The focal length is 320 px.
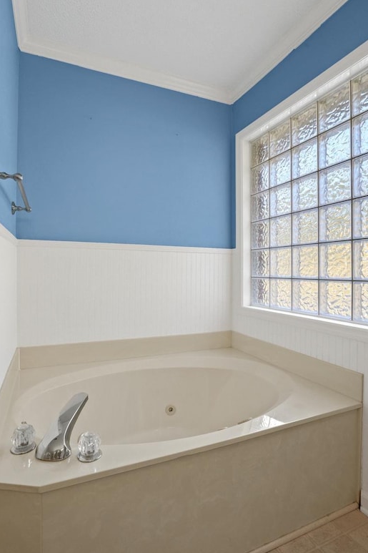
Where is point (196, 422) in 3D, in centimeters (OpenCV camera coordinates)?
(8, 92, 203)

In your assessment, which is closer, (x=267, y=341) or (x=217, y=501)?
(x=217, y=501)

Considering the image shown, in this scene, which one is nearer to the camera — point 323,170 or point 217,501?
point 217,501

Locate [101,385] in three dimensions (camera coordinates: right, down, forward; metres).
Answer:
(-0.48, 0.64, 1.87)

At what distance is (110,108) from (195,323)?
5.12 ft

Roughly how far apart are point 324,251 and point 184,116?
139cm

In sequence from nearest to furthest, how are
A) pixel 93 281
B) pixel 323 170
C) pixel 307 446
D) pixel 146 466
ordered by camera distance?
pixel 146 466, pixel 307 446, pixel 323 170, pixel 93 281

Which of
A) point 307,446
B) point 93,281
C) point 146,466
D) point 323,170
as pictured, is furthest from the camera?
point 93,281

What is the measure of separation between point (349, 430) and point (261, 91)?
80.5 inches

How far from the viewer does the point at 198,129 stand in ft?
7.67

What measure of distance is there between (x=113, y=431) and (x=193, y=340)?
788 millimetres

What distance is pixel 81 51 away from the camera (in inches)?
75.8

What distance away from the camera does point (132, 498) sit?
1.02m

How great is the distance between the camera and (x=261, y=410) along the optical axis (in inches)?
70.2

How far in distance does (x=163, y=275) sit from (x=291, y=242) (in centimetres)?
87

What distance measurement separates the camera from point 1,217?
130 cm

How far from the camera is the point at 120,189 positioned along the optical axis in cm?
208

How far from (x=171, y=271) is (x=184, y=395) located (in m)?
0.83

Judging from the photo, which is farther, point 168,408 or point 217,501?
point 168,408

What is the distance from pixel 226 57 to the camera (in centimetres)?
200

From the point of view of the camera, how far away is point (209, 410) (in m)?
2.03

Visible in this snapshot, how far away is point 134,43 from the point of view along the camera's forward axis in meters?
1.86

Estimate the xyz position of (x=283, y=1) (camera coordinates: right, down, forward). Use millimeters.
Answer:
(495, -1369, 1581)
